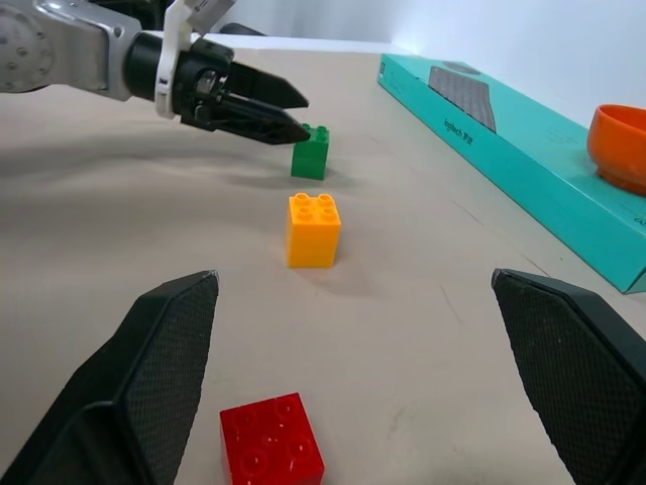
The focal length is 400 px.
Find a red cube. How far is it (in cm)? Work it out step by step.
Pixel: (271, 444)
Opposite edges: (225, 452), (315, 437)
Size in pixels = √((315 - 225)² + (452 - 437)²) = 91 px
Physical size ≈ 3.0 cm
Depth = focal length × physical size / size in pixels = 400 × 3.0 / 91 = 13.2 cm
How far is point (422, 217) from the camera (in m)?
0.332
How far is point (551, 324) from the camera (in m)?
0.077
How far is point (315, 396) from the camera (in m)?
0.188
